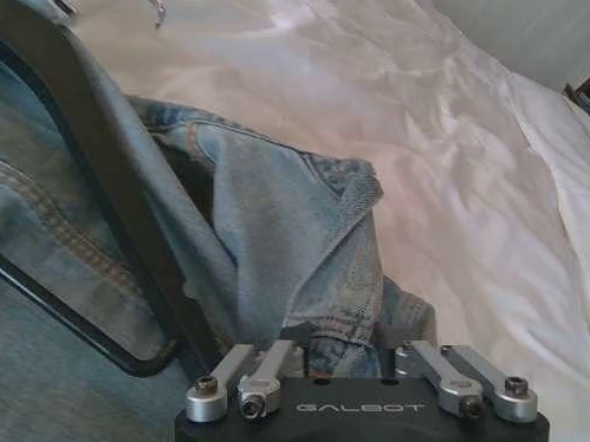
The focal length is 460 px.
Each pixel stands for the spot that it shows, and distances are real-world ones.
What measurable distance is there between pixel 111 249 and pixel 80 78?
0.350ft

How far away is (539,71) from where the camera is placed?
9.543 feet

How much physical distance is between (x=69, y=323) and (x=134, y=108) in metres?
0.17

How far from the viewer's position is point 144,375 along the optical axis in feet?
0.71

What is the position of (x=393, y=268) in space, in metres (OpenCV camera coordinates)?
(0.086, 0.042, 0.402)

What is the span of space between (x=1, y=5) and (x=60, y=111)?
85 mm

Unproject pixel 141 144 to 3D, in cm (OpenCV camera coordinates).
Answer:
(-8.9, -4.4, 27.6)

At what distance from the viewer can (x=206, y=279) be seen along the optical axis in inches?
10.46

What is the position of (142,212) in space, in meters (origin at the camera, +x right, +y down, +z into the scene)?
(-0.080, -0.005, 0.250)

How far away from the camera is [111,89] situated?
0.936 ft

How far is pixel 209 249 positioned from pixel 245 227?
0.97 inches

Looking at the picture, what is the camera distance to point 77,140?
0.821 ft

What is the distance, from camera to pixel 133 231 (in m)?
0.24

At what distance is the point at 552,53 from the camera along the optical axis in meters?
2.84

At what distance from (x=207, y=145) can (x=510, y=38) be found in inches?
123.37

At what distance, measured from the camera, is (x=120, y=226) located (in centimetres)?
23.9

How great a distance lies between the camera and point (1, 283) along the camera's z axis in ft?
0.68
